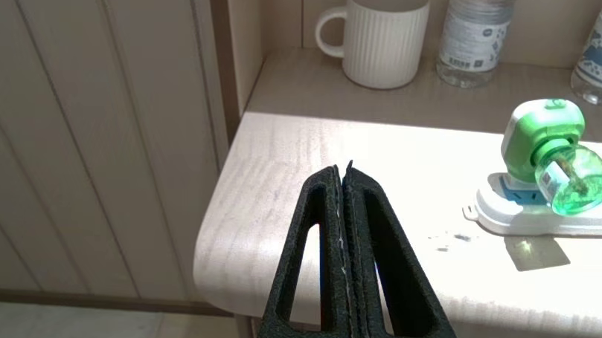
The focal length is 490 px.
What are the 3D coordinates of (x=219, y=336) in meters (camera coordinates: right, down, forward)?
(-0.238, 0.485, 1.375)

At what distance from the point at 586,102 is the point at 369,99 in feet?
0.834

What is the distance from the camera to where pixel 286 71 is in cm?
64.9

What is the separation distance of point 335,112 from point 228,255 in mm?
239

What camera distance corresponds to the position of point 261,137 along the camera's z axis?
1.759 ft

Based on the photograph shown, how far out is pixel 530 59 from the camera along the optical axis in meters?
0.644

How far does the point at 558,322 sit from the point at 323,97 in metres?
0.350

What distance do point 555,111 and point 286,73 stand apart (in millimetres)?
359

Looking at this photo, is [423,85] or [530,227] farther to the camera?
[423,85]

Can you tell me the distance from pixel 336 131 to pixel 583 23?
1.139 feet

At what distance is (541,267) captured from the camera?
1.326 feet

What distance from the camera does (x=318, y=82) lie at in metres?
0.621

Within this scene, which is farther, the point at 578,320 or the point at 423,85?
the point at 423,85

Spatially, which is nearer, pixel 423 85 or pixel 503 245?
pixel 503 245

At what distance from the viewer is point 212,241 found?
1.343ft

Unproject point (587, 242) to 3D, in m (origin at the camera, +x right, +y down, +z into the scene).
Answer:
(0.251, 0.065, 0.422)

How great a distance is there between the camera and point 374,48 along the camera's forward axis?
0.566m

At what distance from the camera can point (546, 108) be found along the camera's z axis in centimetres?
36.6

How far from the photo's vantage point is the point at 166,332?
4.571 ft

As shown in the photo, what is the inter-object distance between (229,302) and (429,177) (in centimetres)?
22.7

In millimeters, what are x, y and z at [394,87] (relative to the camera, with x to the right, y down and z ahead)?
(112, -98, 593)
